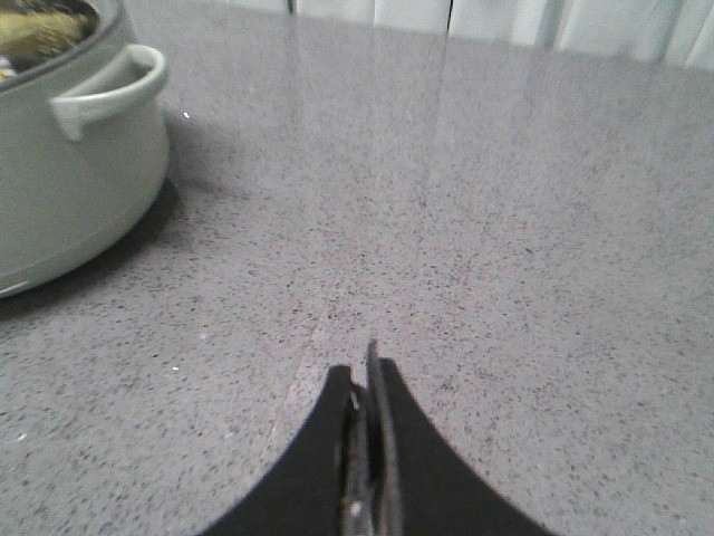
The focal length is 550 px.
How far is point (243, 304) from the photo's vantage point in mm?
346

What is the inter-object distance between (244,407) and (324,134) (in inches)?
11.01

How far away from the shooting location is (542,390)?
306 mm

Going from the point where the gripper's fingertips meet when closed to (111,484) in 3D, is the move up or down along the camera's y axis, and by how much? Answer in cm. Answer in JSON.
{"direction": "down", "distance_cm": 7.6}

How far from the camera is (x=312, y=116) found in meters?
0.519

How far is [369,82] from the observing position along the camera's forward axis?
0.574m

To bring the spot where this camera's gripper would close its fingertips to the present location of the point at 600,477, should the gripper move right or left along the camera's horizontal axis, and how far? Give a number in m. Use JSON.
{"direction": "right", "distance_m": 0.118}

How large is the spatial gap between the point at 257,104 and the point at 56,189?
10.39 inches

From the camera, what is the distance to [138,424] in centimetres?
28.4

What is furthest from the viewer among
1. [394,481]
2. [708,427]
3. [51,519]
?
[708,427]

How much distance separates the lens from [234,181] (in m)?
0.440

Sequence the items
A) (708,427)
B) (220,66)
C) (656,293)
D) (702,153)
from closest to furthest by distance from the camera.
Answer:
(708,427)
(656,293)
(702,153)
(220,66)

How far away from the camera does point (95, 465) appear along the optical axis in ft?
0.880

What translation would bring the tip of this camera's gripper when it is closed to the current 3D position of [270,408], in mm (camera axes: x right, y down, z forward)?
(-47, 49, 177)

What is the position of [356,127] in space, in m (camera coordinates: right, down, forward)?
(0.003, -0.117, 0.506)

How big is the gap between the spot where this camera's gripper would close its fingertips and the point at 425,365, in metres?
0.206

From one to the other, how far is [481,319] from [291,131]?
0.258 meters

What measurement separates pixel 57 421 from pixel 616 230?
382 millimetres

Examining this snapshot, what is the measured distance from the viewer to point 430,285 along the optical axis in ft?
1.190

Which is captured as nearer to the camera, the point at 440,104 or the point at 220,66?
the point at 440,104

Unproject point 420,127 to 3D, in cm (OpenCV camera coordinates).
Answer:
(6.2, -11.8, 50.9)

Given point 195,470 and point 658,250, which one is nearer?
point 195,470

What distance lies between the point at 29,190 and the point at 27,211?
13 mm

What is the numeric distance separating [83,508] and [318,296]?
0.549 feet

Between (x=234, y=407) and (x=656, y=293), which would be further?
(x=656, y=293)

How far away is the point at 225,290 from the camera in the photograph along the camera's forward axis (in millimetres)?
353

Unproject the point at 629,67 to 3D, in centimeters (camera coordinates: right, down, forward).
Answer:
(30.4, -20.6, 61.1)
